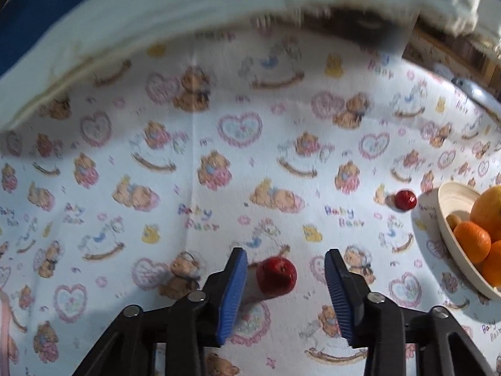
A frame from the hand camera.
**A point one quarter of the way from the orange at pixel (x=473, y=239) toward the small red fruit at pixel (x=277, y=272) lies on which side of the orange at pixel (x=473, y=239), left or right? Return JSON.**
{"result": "left"}

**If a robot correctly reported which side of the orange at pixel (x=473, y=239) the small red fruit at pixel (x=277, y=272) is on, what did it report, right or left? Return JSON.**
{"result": "left"}

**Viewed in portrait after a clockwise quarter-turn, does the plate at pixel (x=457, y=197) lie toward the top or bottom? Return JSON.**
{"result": "bottom"}

